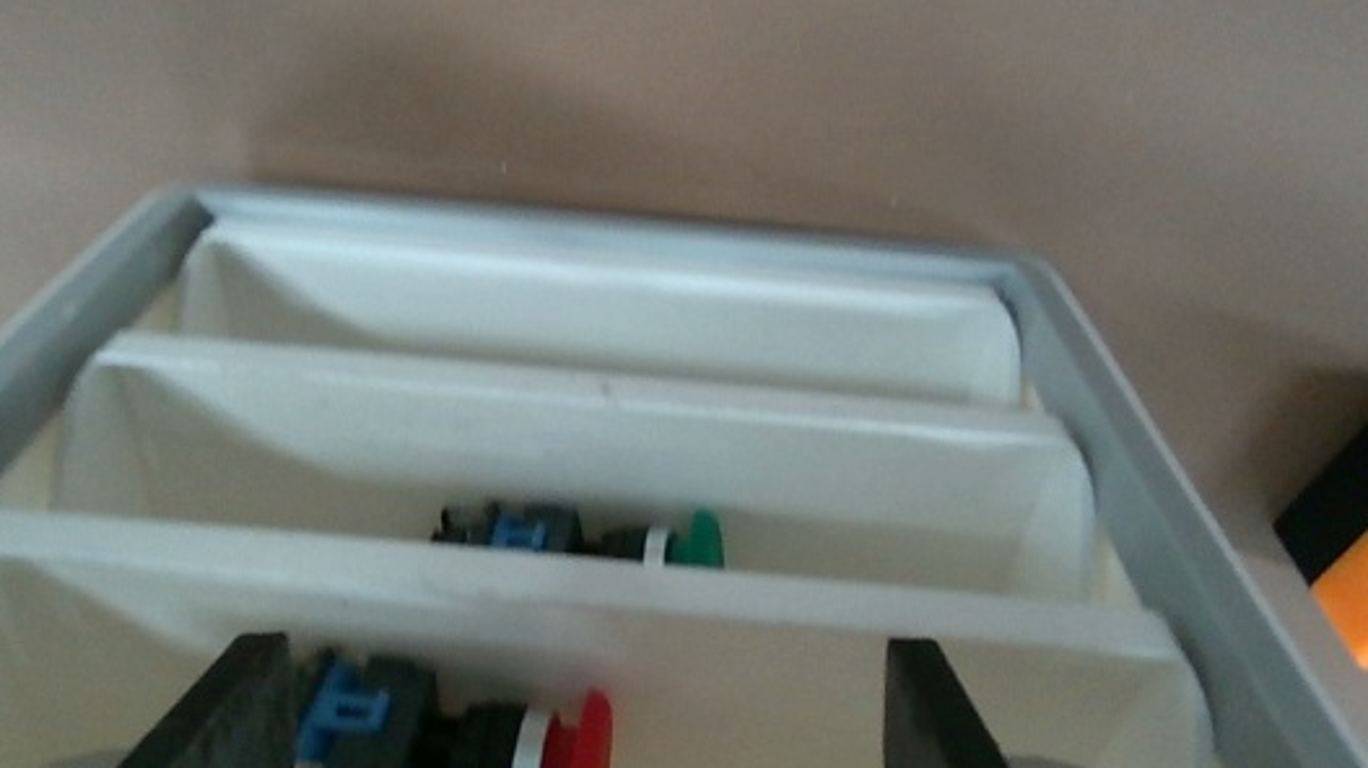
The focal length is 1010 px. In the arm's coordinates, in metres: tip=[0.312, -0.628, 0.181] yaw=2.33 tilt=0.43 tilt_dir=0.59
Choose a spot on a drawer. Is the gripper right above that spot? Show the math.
Drawer: at (595, 294)
Spot straight below the gripper: (660, 238)
Error right in the picture ~ -0.020 m
Error up in the picture ~ -0.015 m
Picture right, in the arm's axes = (cos(yaw), sin(yaw)) = (cos(2.33), sin(2.33)) = (-0.688, 0.725)
Picture up, in the arm's axes = (-sin(yaw), cos(yaw)) = (-0.725, -0.688)
Move = error right * picture right + error up * picture up = -0.020 * (-0.688, 0.725) + (-0.015) * (-0.725, -0.688) = (0.025, -0.004) m
New position = tip + move = (0.312, -0.628) + (0.025, -0.004) = (0.337, -0.632) m
Distance to move = sqrt(0.025**2 + (-0.004)**2) = 0.025 m
Lined up (within 0.02 m)? 0.025 >= 0.02, so no
